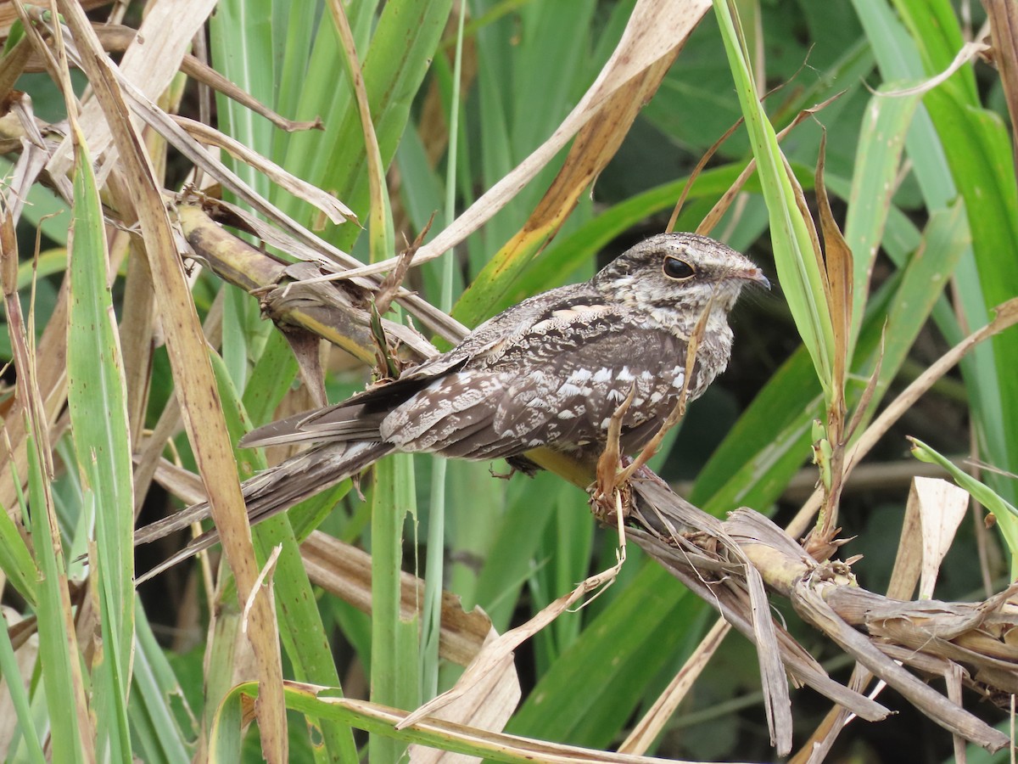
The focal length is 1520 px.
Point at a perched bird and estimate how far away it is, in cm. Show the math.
Position in the image: (528, 376)
Edge pixels: (136, 539), (767, 284)
Size in the image = sqrt((767 - 136)^2 + (539 - 284)^2) = 681 px
Physical size ≈ 25.0 cm
Depth = focal length * physical size / size in the image = 1520 * 25.0 / 681 = 55.8 cm
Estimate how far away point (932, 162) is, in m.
0.677
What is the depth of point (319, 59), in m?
0.524
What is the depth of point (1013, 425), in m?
0.618
